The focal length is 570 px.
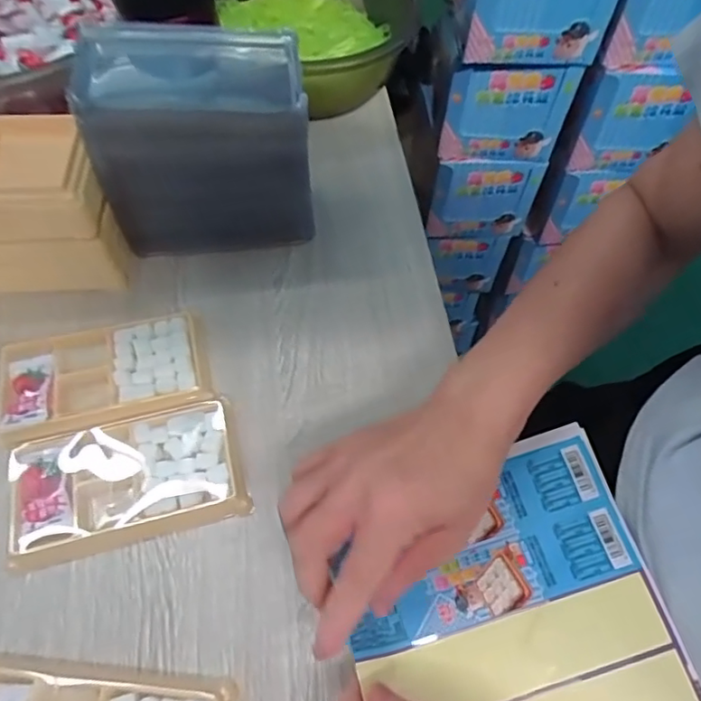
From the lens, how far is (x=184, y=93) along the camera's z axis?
431 millimetres

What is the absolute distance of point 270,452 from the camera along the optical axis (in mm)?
369

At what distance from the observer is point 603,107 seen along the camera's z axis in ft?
2.11

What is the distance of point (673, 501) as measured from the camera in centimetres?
31.6

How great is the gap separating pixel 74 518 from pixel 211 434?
0.09 metres

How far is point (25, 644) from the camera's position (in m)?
0.31

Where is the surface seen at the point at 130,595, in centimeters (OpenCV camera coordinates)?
(-12.4, 13.9, 32.8)

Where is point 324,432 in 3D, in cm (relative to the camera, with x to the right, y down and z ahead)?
(-1.7, 5.5, 37.9)

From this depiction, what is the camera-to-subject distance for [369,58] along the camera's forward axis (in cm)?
49.6

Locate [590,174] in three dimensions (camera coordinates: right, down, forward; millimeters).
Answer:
(310, -227, 717)

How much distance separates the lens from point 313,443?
0.38 metres

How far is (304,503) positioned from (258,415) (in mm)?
103

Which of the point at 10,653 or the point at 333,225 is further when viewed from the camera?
the point at 333,225

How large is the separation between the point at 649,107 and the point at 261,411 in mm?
582

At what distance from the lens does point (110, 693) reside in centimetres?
29.3

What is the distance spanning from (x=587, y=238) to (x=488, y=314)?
0.66 metres

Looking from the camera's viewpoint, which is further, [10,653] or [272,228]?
[272,228]

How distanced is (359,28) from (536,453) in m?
0.49

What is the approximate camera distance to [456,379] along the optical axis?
1.075 ft

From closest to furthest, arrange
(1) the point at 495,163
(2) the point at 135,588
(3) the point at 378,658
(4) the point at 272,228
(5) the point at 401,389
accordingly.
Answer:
1. (3) the point at 378,658
2. (2) the point at 135,588
3. (5) the point at 401,389
4. (4) the point at 272,228
5. (1) the point at 495,163

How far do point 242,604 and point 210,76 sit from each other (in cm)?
36.1

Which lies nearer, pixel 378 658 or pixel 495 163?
pixel 378 658

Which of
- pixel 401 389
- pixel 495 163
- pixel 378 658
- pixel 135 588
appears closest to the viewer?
pixel 378 658
